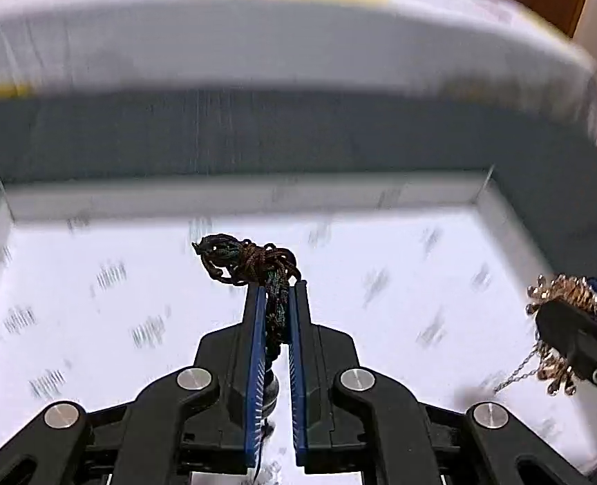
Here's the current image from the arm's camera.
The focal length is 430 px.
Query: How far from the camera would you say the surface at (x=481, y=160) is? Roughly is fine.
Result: Looks like 37 centimetres.
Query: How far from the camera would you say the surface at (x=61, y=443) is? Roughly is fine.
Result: Looks like 6 centimetres.
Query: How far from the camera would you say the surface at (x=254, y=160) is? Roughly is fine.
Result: Looks like 33 centimetres.
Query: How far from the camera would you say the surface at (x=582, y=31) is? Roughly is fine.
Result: Looks like 197 centimetres.
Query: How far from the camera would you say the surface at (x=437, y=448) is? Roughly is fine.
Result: Looks like 7 centimetres.
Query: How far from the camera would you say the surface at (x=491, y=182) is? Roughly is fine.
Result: Looks like 28 centimetres.
